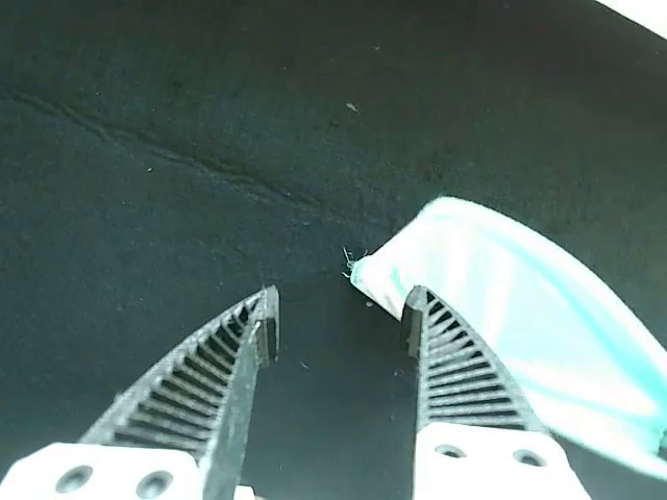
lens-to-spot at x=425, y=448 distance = 8 centimeters
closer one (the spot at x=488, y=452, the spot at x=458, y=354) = the spot at x=488, y=452
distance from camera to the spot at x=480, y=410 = 9 centimeters
